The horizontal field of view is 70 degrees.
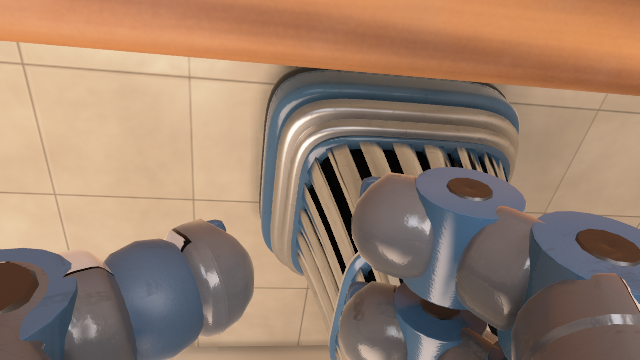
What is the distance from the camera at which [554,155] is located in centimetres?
117.4

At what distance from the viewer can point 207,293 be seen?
0.287ft

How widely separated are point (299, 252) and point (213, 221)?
82.9cm

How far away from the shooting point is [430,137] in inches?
33.06

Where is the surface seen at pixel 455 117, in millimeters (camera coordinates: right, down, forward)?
(256, -118, 866)

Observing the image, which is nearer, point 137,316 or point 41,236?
point 137,316

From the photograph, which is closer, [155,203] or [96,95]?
[96,95]

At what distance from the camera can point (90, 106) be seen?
96.7cm

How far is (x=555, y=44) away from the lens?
0.613ft

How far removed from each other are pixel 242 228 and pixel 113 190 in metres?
0.33

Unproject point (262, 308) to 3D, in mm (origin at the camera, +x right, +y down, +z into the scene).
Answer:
(-176, 393, 1398)

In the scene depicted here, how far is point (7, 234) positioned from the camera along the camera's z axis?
1.14m

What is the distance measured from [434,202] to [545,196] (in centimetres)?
131.3

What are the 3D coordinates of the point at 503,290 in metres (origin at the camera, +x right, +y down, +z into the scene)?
(0.031, 0.018, 0.076)

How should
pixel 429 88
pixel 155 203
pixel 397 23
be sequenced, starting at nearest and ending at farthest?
1. pixel 397 23
2. pixel 429 88
3. pixel 155 203

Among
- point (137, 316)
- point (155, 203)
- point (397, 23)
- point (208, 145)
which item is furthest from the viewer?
point (155, 203)

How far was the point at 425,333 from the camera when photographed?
3.77 inches

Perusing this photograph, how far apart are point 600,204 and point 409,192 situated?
1.43 m

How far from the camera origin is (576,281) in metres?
0.07

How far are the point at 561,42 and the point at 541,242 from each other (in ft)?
0.48

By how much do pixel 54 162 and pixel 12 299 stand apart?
1.11m

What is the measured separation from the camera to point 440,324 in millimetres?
98
